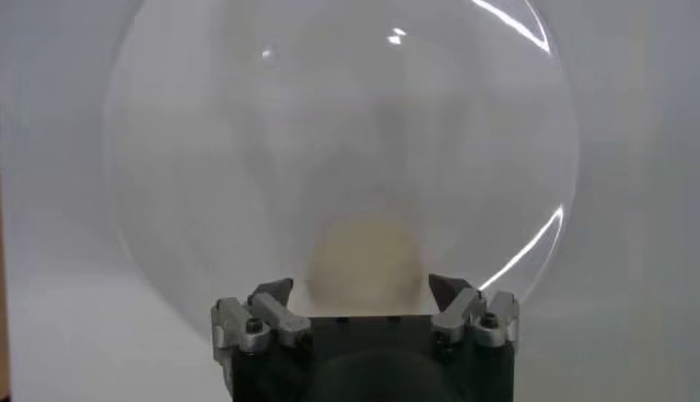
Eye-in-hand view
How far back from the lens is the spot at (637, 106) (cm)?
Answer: Estimated at 27.9 centimeters.
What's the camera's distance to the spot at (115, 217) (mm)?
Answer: Its depth is about 251 millimeters.
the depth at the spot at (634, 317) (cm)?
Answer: It's 28.0 centimeters away.
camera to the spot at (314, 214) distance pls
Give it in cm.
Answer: Estimated at 26.0 centimeters.
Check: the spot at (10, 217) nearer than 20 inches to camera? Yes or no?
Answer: yes
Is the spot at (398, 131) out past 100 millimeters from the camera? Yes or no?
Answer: yes
